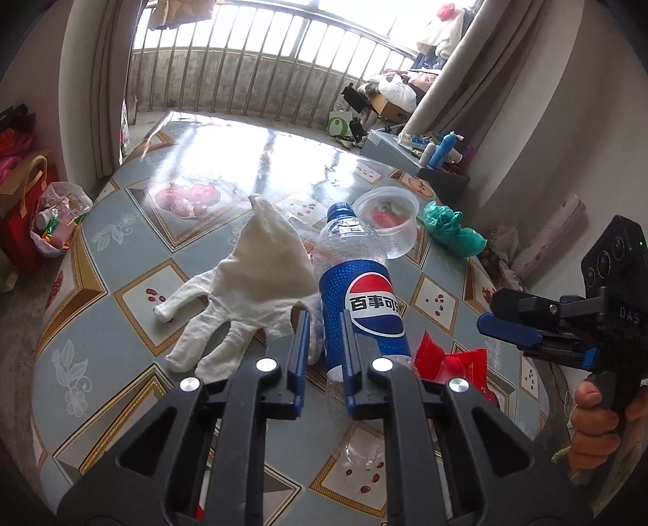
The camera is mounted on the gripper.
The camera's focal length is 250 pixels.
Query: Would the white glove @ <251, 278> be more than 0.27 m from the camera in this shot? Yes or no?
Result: no
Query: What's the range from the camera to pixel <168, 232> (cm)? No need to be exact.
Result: 22 cm
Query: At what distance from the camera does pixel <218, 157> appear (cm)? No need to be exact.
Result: 35 cm
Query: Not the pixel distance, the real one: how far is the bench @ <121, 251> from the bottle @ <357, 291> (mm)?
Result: 221 mm
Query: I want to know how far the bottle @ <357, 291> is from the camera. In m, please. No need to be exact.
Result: 0.17 m
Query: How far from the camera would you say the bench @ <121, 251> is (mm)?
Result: 179 mm
